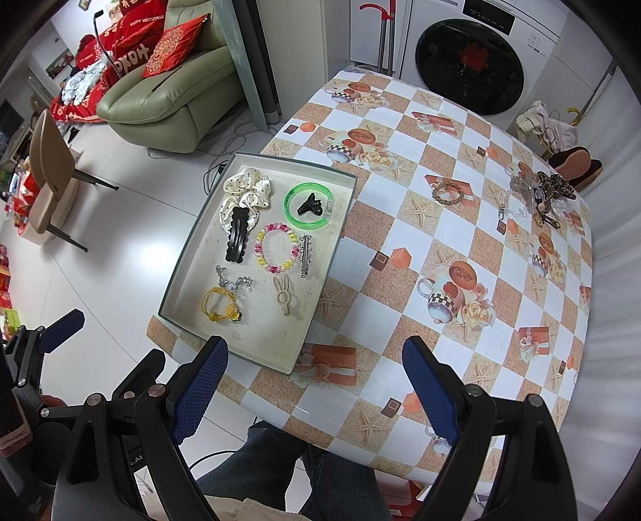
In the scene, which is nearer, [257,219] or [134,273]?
[257,219]

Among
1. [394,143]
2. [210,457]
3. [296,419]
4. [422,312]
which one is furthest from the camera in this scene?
[210,457]

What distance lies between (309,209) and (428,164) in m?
0.238

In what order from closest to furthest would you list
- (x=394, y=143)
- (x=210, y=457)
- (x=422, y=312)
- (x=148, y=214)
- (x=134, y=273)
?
(x=422, y=312), (x=394, y=143), (x=210, y=457), (x=134, y=273), (x=148, y=214)

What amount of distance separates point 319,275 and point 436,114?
448 millimetres

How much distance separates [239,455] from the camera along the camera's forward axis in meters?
0.336

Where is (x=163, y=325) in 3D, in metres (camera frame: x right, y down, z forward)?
(-0.238, 0.082, 0.332)

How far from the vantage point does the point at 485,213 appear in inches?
13.79

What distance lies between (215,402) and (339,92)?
1085 millimetres

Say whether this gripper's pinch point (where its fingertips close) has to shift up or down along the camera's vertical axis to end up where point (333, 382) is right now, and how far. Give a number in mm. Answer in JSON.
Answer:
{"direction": "down", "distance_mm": 107}

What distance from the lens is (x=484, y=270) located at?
326 mm

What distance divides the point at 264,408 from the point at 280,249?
0.225m

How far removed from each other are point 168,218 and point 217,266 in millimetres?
955

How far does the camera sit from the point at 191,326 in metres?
0.327

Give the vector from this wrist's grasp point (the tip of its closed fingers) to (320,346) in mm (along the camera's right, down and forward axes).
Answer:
(7, 60, 189)

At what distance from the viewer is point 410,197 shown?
0.366m

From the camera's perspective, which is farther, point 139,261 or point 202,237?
point 139,261

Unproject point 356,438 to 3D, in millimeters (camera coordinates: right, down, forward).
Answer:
(57, 221, 276)

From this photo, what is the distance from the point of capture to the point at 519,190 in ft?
1.171

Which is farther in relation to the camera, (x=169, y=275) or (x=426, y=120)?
(x=169, y=275)

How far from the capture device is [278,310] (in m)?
0.329

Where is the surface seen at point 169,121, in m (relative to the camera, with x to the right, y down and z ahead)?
(-0.605, -0.637, 0.757)

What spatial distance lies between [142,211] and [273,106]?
0.893m

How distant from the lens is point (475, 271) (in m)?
0.327

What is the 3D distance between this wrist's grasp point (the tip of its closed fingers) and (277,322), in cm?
20.4

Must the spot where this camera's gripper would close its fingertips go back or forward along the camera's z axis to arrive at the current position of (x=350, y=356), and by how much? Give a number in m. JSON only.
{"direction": "forward", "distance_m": 0.183}

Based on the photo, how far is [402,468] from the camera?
255 millimetres
